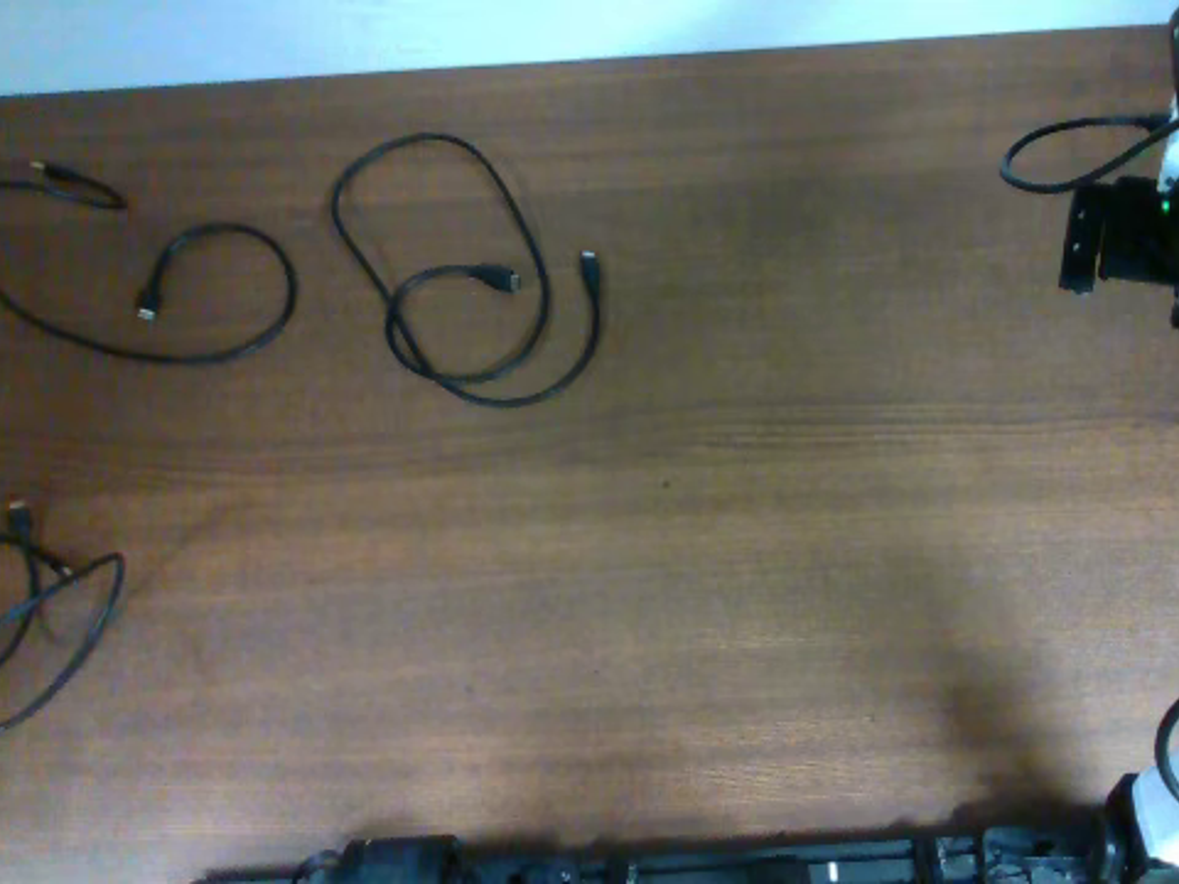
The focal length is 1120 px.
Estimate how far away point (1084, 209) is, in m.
0.706
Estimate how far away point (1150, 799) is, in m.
0.671
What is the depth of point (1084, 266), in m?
0.706
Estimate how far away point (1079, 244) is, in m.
0.703
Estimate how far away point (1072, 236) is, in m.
0.704
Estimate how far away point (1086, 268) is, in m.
0.706
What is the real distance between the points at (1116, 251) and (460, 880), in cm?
56.0
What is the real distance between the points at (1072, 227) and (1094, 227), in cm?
1.4
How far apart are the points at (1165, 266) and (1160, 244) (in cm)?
1.7
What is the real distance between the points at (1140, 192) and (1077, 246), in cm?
4.8
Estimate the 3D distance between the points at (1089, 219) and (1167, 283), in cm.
6.6
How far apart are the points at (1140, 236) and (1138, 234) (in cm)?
0.2
